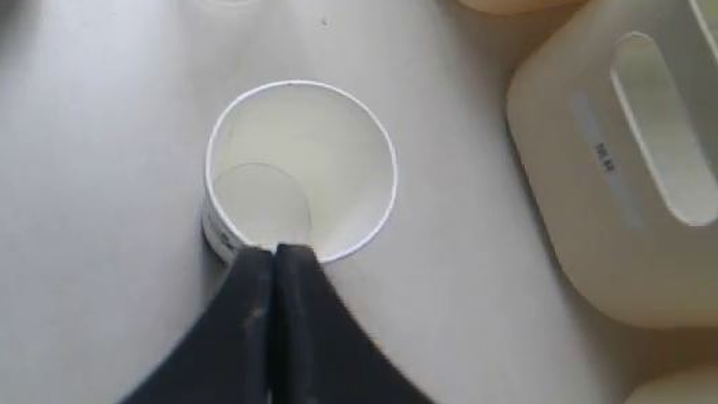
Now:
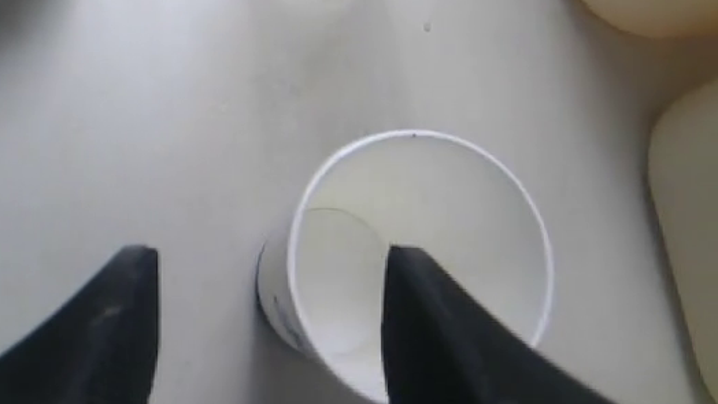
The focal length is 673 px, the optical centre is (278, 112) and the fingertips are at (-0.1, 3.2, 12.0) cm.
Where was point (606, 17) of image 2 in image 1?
[465, 2]
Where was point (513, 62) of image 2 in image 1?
[394, 43]
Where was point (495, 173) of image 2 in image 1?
[351, 107]
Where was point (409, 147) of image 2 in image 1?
[287, 95]
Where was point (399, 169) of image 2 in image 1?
[289, 115]
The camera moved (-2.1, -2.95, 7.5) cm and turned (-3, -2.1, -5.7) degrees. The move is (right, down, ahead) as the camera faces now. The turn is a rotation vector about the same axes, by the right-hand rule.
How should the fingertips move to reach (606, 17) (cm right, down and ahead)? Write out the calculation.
Same point in image 1: (465, 2)
Lens distortion: small
With the camera's turn undone = (465, 2) rotated by (3, 2.1, 5.7) degrees = (506, -15)
Disparity in x = 506 - 606 = -100 px
Pixels from centre = 506 - 278 = 228 px
Depth = (focal length * move right - pixels from centre * move ahead) / disparity = (673 * (-2.1) - 228 * 7.5) / (-100) = (-1413.3 - 1710) / (-100) = -3123.3 / (-100) = 31.2 cm
Right of the camera ≈ 15.0 cm
Down from the camera ≈ -4.4 cm
From the fingertips = (right, down, depth) - fingertips = (15.0, -4.4, 31.2) - (-0.1, 3.2, 12.0) = (15.1, -7.6, 19.2) cm
Would the fingertips close on that exact spot? no
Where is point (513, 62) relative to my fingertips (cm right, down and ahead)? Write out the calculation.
Same point in image 1: (394, 43)
Lens distortion: small
With the camera's turn undone = (394, 43) rotated by (3, 2.1, 5.7) degrees = (429, 20)
Disparity in x = 429 - 513 = -84 px
Pixels from centre = 429 - 278 = 151 px
Depth = (focal length * move right - pixels from centre * move ahead) / disparity = (673 * (-2.1) - 151 * 7.5) / (-84) = (-1413.3 - 1132.5) / (-84) = -2545.8 / (-84) = 30.3 cm
Right of the camera ≈ 10.4 cm
Down from the camera ≈ -2.3 cm
From the fingertips = (right, down, depth) - fingertips = (10.4, -2.3, 30.3) - (-0.1, 3.2, 12.0) = (10.5, -5.5, 18.3) cm
Would the fingertips close on that exact spot? no
